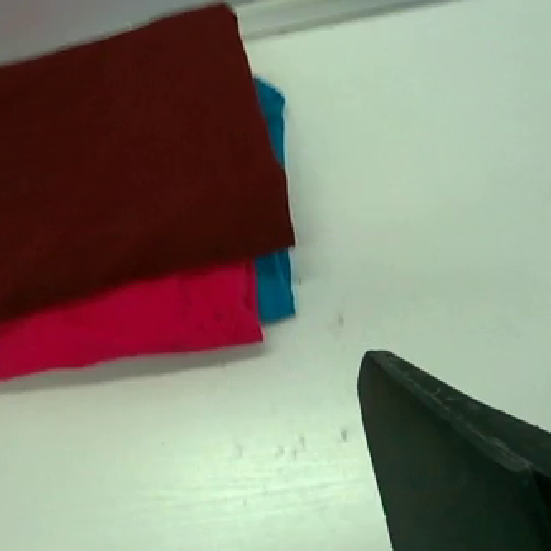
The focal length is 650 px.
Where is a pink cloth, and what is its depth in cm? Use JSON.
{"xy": [204, 310], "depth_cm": 44.9}
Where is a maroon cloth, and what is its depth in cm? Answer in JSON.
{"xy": [90, 169], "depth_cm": 48.4}
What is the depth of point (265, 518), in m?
0.45
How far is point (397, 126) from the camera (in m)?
0.54
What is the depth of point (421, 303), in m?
0.48
